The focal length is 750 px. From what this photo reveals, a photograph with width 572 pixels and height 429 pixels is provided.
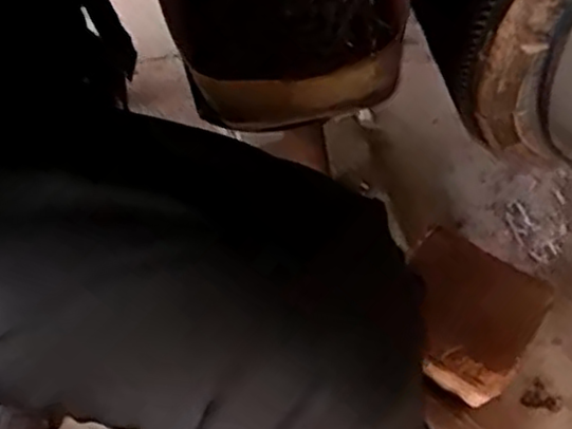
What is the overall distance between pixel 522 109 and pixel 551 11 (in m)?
0.106

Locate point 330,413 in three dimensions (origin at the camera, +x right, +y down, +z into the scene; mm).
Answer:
(19, 81, 313)

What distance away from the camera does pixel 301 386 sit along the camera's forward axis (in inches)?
12.02

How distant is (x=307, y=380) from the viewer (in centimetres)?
30.5

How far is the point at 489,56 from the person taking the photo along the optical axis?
39.1 centimetres

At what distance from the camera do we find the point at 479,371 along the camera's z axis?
20.91 inches

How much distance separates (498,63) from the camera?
0.391m

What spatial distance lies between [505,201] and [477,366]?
1.000 feet

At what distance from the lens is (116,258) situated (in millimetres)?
313

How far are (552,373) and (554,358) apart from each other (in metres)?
0.015

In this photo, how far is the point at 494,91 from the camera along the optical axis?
1.376 ft

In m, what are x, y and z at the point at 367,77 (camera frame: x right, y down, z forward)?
(0.042, -0.071, 0.382)

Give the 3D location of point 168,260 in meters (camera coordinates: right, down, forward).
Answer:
(-0.046, 0.018, 0.310)

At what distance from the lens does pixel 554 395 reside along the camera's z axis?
2.361 ft

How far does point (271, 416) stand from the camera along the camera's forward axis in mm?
309

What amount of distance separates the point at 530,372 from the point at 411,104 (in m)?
0.318
